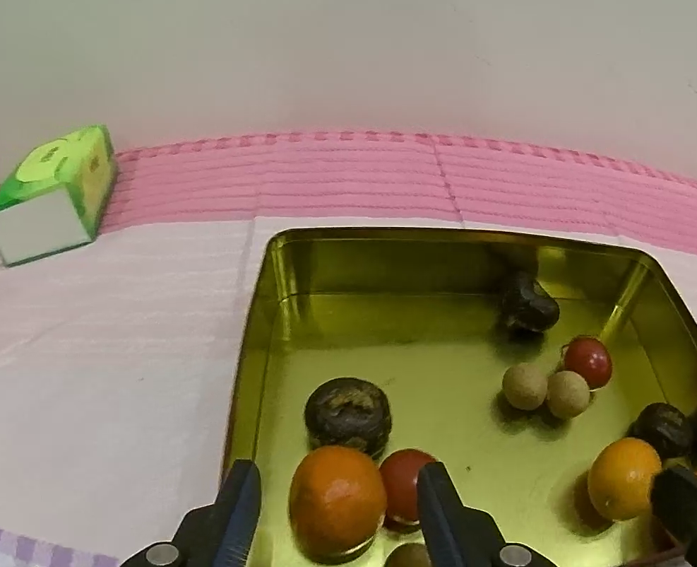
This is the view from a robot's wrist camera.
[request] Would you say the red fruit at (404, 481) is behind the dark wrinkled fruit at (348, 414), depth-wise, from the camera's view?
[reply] no
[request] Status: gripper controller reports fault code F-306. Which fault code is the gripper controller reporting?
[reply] The gripper controller is reporting fault code F-306.
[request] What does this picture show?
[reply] It shows a gripper reaching over a shiny metal tray holding several round fruits, set on a pink and white cloth.
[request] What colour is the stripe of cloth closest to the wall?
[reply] Pink
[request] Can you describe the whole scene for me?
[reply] A shiny gold-toned tray with orange, red, tan and dark round items sits on a pink and white cloth. A small green and white box lies off to the left, and a plain pale wall is behind. Two dark gripper fingers reach in from the bottom edge.
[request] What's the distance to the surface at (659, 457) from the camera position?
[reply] 0.166 metres
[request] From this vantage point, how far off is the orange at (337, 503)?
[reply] 0.134 metres
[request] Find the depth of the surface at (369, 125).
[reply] 0.437 metres
